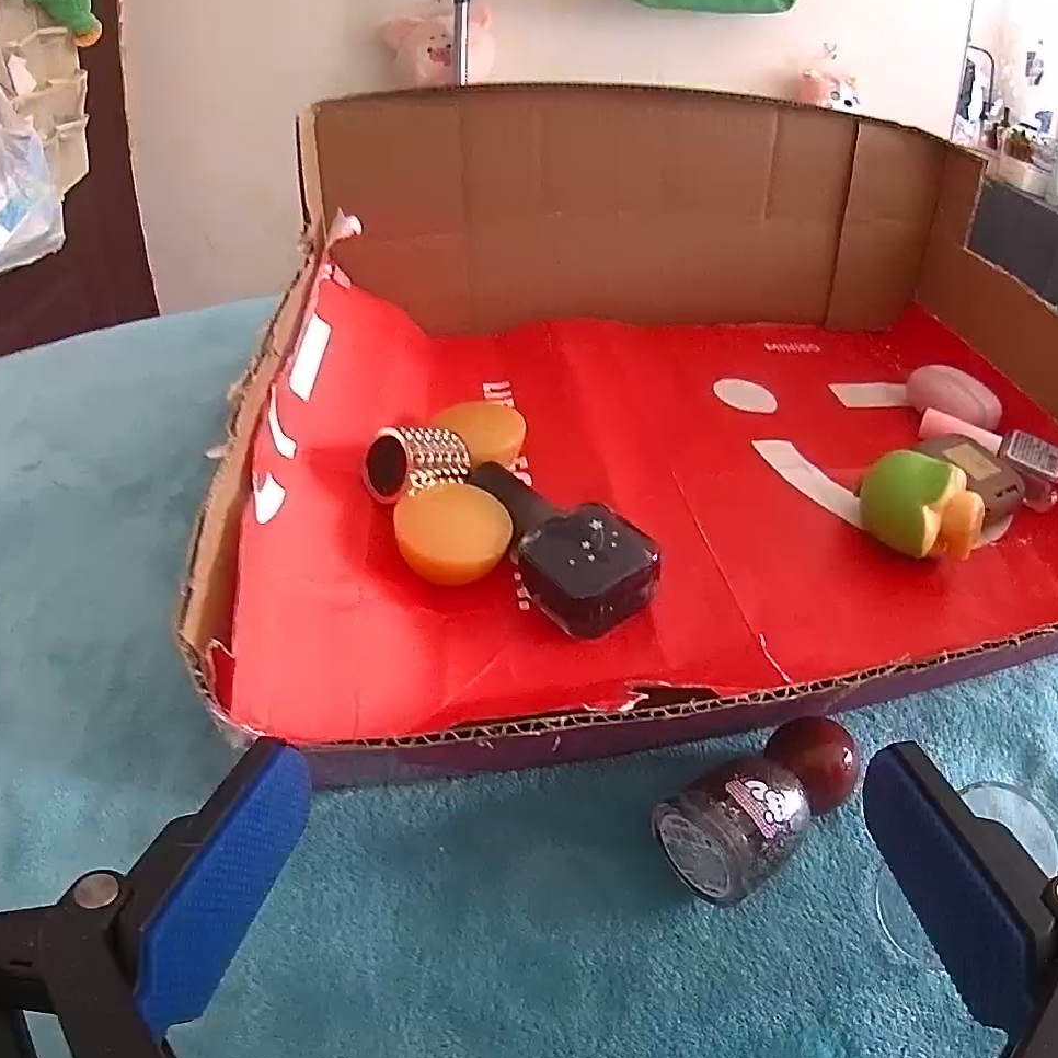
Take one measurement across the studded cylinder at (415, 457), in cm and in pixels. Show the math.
True size ≈ 3.6 cm
Endpoints: (364, 473), (464, 443)
Size in the image = √((464 - 364)² + (473 - 443)²) = 104 px
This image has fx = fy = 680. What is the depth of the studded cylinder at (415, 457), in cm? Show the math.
Depth = focal length × true size / size in the image = 680 × 3.6 / 104 = 23.5 cm
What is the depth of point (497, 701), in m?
0.180
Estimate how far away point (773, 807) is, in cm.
13.8
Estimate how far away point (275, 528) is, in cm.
18.5
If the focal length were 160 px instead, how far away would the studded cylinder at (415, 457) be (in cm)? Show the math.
Depth = focal length × true size / size in the image = 160 × 3.6 / 104 = 5.5 cm
